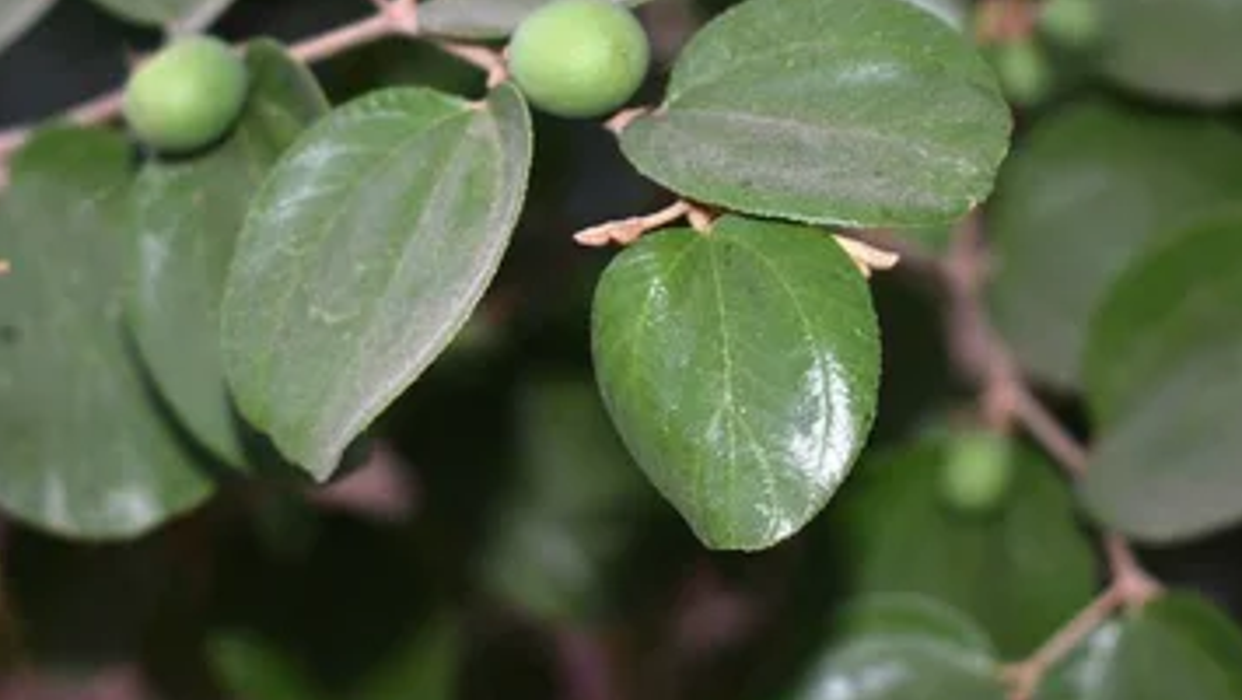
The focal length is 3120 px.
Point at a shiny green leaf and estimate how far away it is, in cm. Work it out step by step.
Location: (827, 113)
Edge pixels: (634, 120), (1005, 117)
Span in pixels = √((1005 − 634)² + (120 − 117)²) = 371 px
Physical span ≈ 3.6 cm
Depth = focal length × physical span / span in pixels = 3120 × 3.6 / 371 = 30.3 cm
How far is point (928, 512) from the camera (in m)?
0.391
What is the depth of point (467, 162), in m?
0.315
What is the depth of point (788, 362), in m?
0.295
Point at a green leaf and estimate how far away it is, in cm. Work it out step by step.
Location: (204, 246)
Edge pixels: (173, 411), (264, 43)
Span in pixels = √((264 − 173)² + (411 − 43)²) = 379 px
Physical span ≈ 4.1 cm
Depth = focal length × physical span / span in pixels = 3120 × 4.1 / 379 = 33.8 cm
